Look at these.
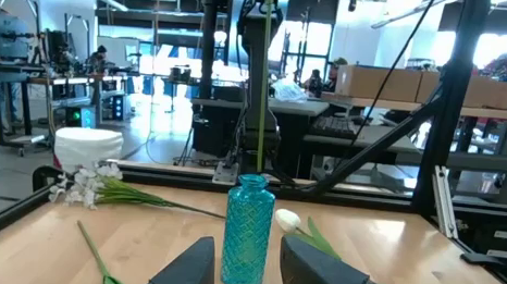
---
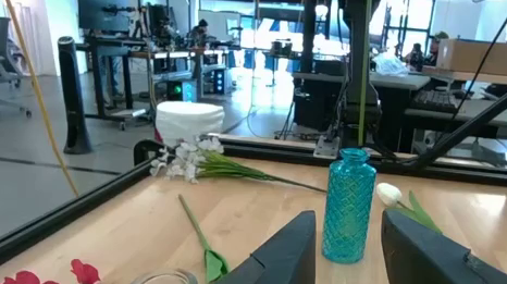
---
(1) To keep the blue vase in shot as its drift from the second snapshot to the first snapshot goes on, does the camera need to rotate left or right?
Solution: left
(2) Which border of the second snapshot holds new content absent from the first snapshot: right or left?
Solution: left
